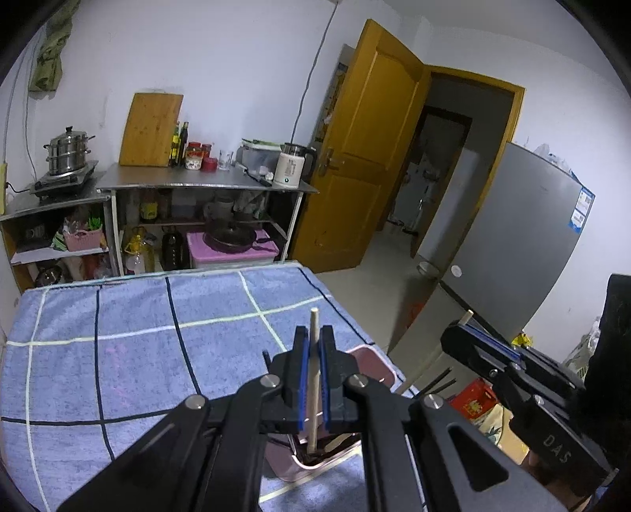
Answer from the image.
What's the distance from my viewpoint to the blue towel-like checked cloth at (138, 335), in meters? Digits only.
0.33
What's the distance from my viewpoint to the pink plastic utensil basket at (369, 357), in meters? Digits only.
0.29
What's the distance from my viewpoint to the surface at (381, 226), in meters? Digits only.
3.36
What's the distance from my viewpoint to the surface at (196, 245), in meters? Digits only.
1.27
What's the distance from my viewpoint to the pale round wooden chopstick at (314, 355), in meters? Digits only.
0.12
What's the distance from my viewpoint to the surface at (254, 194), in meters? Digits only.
1.46
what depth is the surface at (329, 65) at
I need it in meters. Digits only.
1.27
